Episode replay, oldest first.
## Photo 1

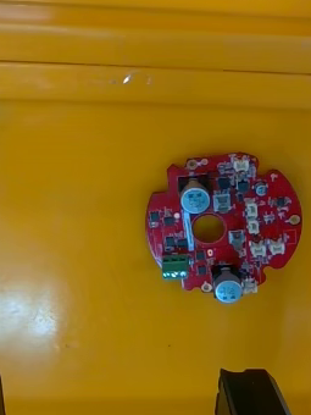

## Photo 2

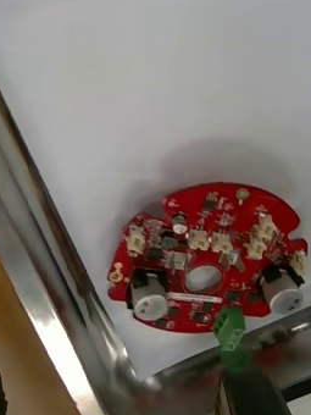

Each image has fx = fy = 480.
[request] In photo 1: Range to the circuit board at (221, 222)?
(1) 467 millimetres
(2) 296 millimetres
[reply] 2
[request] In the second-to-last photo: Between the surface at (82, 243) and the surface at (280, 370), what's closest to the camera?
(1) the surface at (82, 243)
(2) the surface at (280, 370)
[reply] 1
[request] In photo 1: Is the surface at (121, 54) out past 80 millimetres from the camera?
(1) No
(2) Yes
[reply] 2
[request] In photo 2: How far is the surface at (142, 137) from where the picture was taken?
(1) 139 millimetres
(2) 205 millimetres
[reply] 2
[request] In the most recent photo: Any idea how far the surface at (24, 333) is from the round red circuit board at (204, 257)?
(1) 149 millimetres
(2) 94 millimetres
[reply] 2
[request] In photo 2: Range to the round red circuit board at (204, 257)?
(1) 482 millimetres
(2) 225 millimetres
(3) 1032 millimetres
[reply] 2
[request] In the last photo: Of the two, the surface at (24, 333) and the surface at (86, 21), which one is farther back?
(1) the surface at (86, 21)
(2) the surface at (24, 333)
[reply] 2
